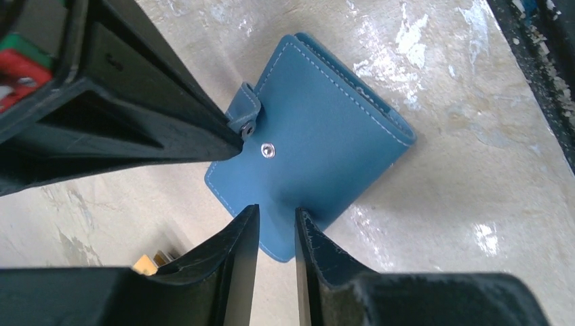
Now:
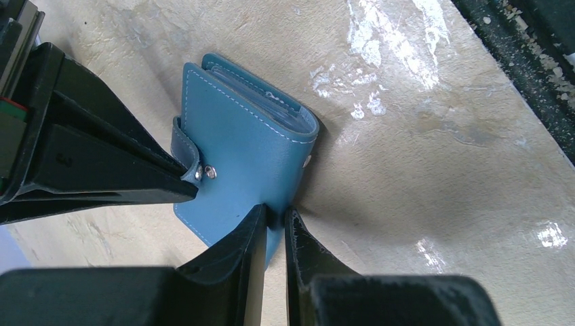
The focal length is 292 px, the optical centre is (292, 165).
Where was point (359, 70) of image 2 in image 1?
[402, 69]
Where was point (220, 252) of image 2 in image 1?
on the gripper
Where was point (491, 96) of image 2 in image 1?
[516, 105]
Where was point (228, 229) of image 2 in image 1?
[246, 204]
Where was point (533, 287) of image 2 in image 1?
[522, 270]
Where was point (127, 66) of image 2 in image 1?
hidden
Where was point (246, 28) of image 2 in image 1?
[296, 13]
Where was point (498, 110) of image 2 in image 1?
[519, 118]
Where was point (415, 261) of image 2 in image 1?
[423, 244]
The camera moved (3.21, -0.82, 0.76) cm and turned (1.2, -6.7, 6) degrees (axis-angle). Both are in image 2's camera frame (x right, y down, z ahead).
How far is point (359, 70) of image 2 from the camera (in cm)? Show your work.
In image 1: (402, 69)
Lens distortion: small
Corrected for the turn = (402, 69) rotated by (-1.2, 6.7, -6) degrees = (431, 58)
Shift in x = 431 - 359 = 72 px
Pixels from centre = 431 - 292 = 139 px
Depth = (focal length · move right - pixels from centre · move ahead) / shift = (292 · 3.21 - 139 · 0.76) / 72 = (937.32 - 105.64) / 72 = 831.68 / 72 = 11.6 cm
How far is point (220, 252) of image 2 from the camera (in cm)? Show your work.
In image 1: it moves with the camera, so can't triangulate
Depth ≈ 8.6 cm
